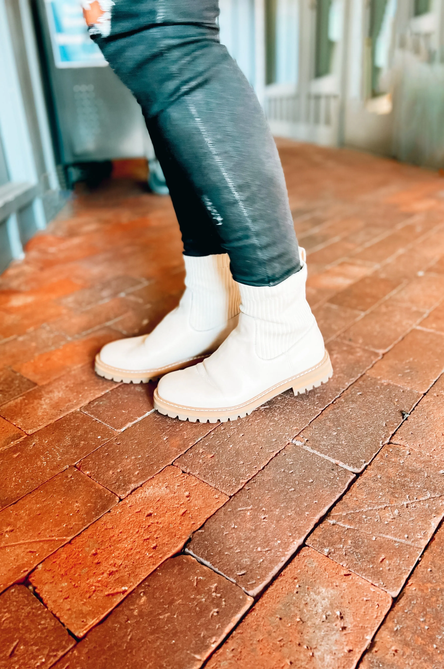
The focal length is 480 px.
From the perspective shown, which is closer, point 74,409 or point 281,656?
point 281,656

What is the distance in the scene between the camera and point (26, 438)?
0.99m

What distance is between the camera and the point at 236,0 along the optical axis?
131 inches

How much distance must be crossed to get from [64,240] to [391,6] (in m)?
3.70

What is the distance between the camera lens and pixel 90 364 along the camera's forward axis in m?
1.26

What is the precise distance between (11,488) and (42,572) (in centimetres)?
21

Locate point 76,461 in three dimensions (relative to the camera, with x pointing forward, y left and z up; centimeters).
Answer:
(92, 28, -24)

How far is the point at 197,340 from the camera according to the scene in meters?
1.14

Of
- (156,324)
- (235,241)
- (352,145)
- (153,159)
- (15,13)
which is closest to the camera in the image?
(235,241)

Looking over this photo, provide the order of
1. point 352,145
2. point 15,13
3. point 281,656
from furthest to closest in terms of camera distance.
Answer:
point 352,145 → point 15,13 → point 281,656

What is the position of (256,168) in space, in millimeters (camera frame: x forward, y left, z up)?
(797, -57, 275)

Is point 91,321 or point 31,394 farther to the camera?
point 91,321

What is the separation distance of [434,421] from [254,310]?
0.44 metres

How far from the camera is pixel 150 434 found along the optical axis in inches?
38.5

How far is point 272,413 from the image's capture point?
40.5 inches

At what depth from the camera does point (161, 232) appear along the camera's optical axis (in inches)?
95.3

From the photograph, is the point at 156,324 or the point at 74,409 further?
the point at 156,324

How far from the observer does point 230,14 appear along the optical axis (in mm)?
3365

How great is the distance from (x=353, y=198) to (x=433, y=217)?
63 centimetres

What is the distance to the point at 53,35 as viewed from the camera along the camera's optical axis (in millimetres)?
2729

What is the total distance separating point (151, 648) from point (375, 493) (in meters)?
0.43

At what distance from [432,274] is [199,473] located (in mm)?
1285

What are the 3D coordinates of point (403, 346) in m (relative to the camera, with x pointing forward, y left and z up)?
(1.28, -0.48, -0.03)
